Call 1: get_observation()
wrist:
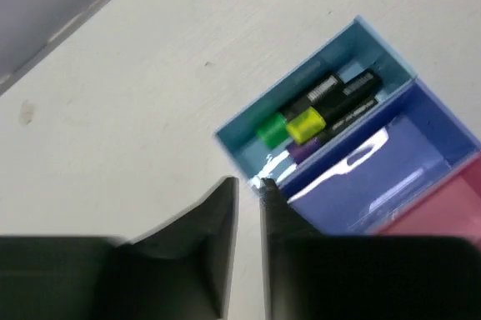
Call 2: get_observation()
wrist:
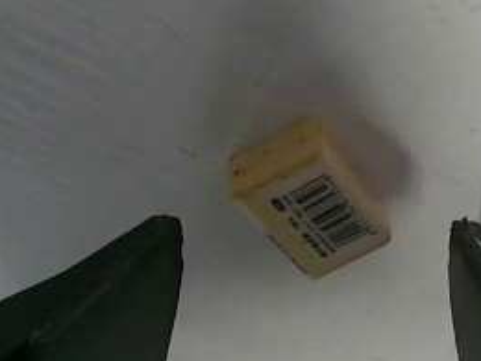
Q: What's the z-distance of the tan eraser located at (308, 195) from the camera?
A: I'd estimate 5.9 in.
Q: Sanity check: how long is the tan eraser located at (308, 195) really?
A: Probably 1.3 in.
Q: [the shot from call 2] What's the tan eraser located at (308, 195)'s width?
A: Best guess: 0.9 in.
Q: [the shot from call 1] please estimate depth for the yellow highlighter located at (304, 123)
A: Roughly 12.6 in from the viewpoint.
